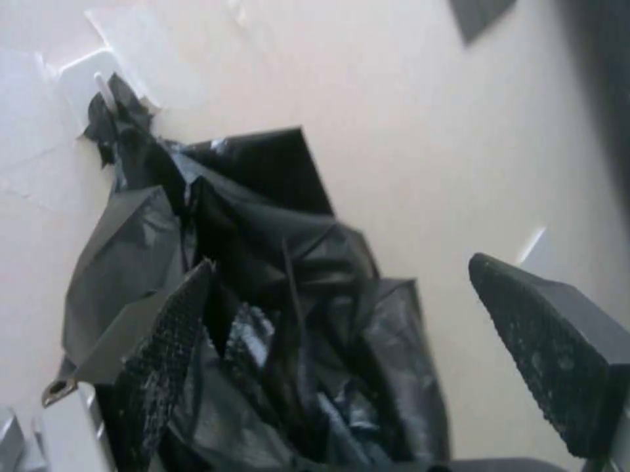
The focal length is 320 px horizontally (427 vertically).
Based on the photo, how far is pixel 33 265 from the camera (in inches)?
9.48

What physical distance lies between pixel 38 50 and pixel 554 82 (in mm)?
518

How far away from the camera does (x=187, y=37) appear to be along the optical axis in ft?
0.905

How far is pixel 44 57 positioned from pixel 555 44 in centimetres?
51.7

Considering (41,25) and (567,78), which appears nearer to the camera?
(41,25)

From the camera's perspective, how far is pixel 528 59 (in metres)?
0.364

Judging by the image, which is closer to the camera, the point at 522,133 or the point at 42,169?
the point at 42,169

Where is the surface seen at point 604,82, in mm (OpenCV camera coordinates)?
(383, -155, 418)

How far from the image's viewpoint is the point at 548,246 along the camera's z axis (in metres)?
0.378

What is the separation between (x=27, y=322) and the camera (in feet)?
0.786

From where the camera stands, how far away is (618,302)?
1.479 ft

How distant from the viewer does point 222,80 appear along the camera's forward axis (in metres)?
0.289

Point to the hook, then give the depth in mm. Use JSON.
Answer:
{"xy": [98, 78], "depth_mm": 248}

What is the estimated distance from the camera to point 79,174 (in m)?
0.252

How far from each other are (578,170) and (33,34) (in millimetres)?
572

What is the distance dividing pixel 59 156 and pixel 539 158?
479 mm

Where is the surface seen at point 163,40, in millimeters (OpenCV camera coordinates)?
(-129, -127, 270)

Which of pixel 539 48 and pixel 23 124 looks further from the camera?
pixel 539 48
